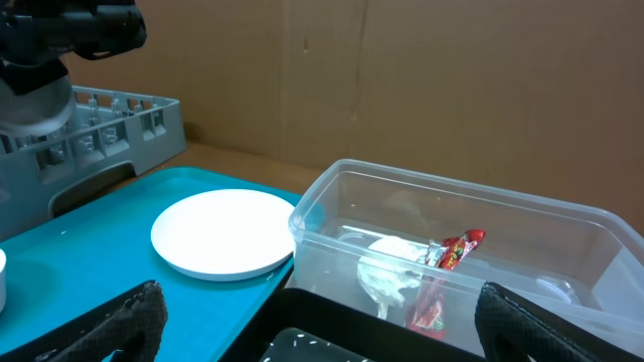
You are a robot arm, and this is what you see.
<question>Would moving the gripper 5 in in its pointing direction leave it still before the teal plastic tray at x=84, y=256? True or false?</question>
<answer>true</answer>
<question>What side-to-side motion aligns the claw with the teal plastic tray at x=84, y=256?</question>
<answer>0.272 m left</answer>
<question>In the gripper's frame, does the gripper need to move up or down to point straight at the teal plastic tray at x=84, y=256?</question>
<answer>down</answer>
